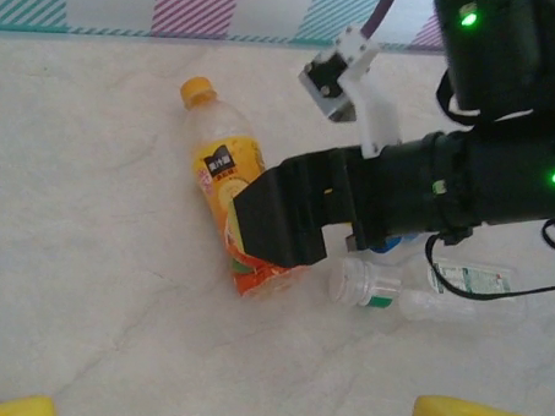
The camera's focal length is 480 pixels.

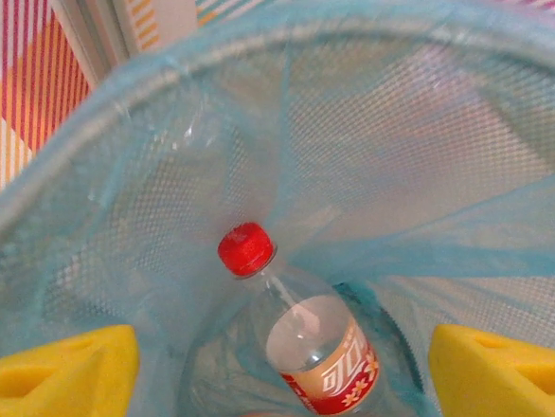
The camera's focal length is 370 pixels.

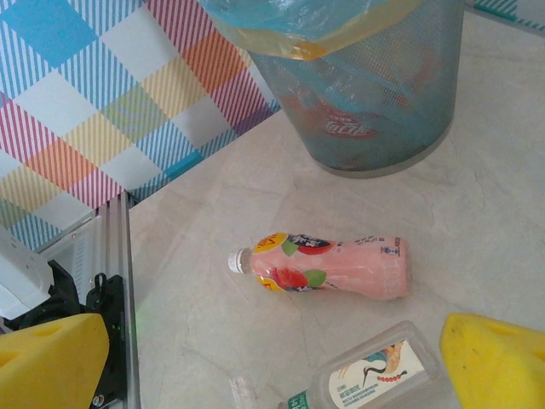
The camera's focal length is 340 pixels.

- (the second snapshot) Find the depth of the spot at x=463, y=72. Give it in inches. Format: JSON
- {"estimate_in": 5.6}
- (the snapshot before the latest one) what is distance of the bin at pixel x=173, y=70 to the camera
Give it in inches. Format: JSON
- {"estimate_in": 4.5}
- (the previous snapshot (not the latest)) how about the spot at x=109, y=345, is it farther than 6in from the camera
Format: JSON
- {"estimate": false}
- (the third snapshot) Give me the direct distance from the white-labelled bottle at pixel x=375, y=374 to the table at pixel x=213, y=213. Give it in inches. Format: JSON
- {"estimate_in": 13.9}
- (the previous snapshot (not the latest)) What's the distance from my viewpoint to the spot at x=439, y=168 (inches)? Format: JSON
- {"estimate_in": 7.1}
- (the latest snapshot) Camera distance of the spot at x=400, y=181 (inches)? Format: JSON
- {"estimate_in": 16.8}
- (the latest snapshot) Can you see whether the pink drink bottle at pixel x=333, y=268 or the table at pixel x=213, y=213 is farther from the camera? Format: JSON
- {"estimate": "table"}
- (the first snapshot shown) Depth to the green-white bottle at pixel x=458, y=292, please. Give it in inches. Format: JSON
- {"estimate_in": 14.8}
